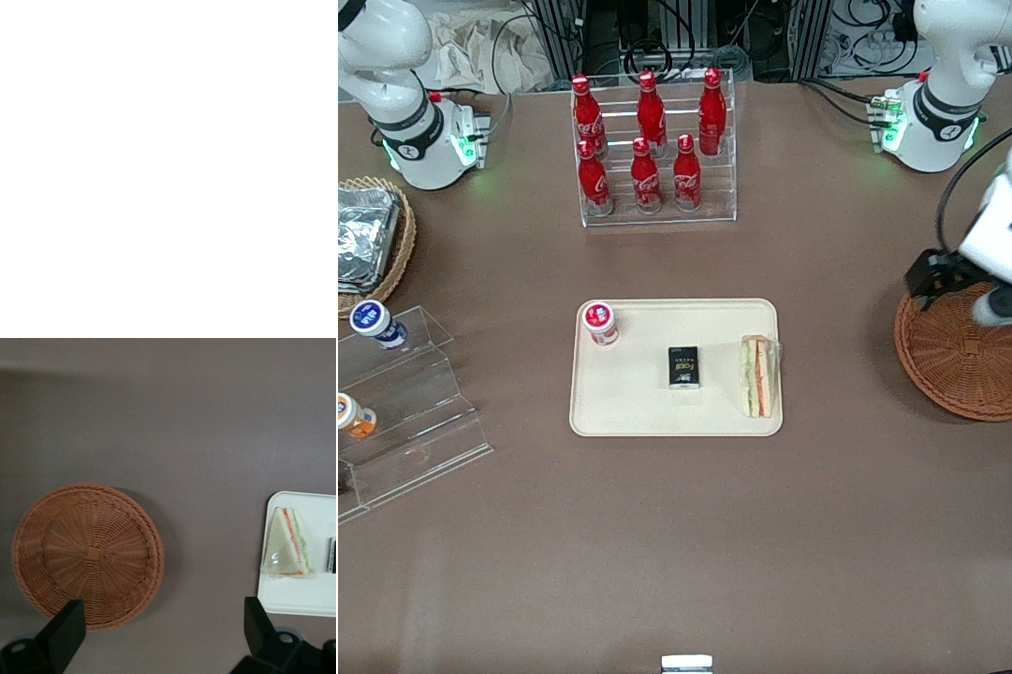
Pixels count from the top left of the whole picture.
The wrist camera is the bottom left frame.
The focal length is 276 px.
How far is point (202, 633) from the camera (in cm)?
61.1
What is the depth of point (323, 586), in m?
0.60
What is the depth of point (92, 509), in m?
0.56
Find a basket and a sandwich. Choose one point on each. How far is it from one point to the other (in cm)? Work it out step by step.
Basket: at (89, 554), depth ≈ 57.8 cm
Sandwich: at (288, 544), depth ≈ 59.0 cm
Difference across the image ≈ 42.4 cm
Depth difference = 59.0 - 57.8 = 1.2 cm
Total distance = √(difference across the image² + depth difference²) = √(42.4² + 1.2²) = 42.4 cm
